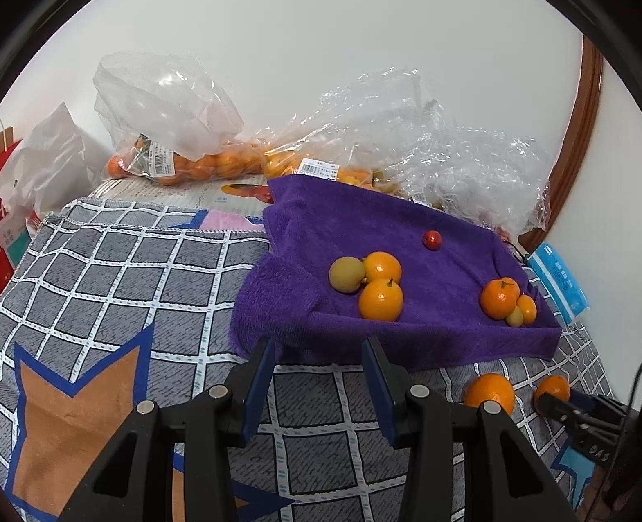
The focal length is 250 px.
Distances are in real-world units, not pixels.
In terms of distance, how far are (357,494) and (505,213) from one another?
1.411 feet

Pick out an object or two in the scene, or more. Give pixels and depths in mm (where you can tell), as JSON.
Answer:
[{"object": "small red fruit", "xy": [432, 239], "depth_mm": 287}, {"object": "red paper bag", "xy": [1, 267]}, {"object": "blue tissue pack", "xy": [558, 278]}, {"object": "purple towel", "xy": [404, 241], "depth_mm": 292}]

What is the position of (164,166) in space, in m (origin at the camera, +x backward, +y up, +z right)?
(-0.238, 0.114, -0.181)

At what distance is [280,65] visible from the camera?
309 millimetres

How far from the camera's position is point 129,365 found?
103 mm

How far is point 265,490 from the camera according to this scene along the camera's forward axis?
2.98 inches

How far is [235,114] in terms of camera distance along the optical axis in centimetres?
26.2

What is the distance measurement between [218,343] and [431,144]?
1.251ft

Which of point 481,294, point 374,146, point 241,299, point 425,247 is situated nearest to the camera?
point 241,299

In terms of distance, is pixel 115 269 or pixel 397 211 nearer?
pixel 115 269

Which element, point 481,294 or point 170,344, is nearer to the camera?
point 170,344

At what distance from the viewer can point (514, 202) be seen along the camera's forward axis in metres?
0.314

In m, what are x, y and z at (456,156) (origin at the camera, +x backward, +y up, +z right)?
(-0.317, 0.162, 0.204)

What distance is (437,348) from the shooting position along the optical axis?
0.148 m

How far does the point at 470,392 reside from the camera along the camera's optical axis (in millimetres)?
133

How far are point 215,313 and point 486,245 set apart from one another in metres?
0.388

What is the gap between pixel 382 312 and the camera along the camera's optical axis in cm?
16.1

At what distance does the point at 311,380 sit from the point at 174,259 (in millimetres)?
140
